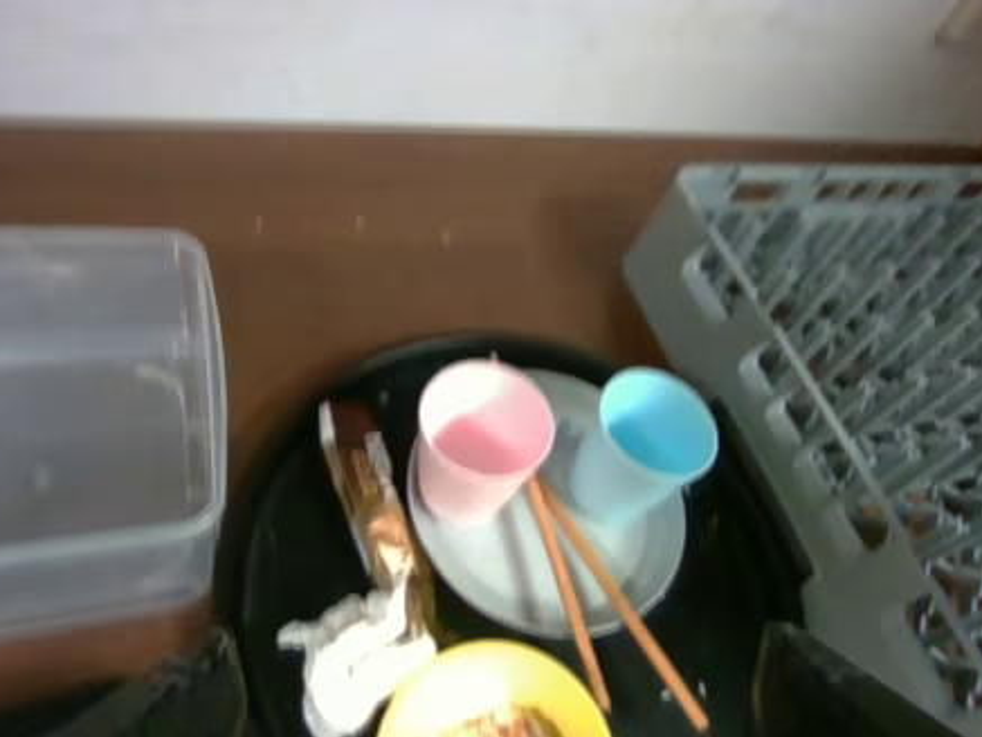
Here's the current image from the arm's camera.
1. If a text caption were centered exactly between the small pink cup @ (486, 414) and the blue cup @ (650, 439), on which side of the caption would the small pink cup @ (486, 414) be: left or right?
left
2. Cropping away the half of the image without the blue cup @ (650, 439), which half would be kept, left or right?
right
